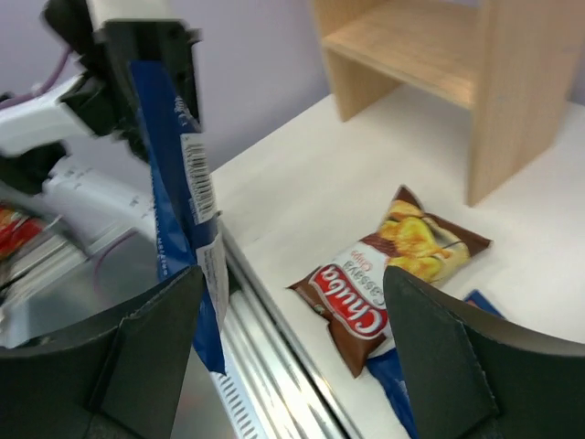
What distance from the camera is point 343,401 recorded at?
0.506 m

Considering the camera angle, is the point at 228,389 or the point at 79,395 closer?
the point at 79,395

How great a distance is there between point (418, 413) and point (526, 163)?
0.666 m

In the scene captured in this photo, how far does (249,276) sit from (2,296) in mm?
681

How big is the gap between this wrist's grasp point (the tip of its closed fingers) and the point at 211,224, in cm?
5.0

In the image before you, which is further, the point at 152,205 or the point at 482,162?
the point at 152,205

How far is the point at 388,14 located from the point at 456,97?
1.011 feet

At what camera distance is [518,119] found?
20.81 inches

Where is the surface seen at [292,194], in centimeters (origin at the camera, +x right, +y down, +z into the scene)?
(-0.9, -6.4, 78.6)

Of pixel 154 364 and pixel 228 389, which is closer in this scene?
pixel 154 364

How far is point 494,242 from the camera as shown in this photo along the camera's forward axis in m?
0.577

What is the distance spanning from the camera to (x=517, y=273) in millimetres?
537

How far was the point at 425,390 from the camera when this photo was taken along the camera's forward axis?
101mm

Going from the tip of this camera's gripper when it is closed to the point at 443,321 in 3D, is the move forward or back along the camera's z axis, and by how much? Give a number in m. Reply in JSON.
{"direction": "back", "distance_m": 0.061}

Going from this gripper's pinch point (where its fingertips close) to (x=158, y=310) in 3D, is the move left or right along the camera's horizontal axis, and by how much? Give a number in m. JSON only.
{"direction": "left", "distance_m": 0.037}

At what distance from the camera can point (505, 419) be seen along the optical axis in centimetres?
6.5

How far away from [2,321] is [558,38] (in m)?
1.192

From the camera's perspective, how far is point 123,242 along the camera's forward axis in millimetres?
864

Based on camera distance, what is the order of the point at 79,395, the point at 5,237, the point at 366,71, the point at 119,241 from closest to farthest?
the point at 79,395 → the point at 366,71 → the point at 119,241 → the point at 5,237

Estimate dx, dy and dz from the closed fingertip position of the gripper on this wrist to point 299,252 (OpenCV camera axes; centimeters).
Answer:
(0.8, 3.7, 53.6)

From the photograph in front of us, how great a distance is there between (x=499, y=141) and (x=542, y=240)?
0.171m

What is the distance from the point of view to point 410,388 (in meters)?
0.115

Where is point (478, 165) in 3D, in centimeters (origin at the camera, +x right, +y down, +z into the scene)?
(28.2, -9.0, 55.0)

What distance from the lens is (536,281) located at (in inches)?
20.55

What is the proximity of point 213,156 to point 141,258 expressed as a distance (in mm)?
320

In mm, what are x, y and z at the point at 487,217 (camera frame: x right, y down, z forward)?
(327, -11, 607)

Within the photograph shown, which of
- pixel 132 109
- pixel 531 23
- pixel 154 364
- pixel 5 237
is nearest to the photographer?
pixel 154 364
